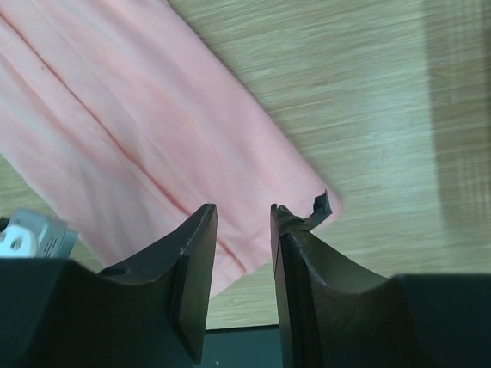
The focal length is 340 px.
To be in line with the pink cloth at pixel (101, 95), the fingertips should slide 13.2 cm to the left.
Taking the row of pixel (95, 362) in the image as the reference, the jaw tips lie above it.
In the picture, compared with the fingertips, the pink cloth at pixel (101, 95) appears higher.
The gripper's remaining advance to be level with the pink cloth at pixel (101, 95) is 16.7 cm.
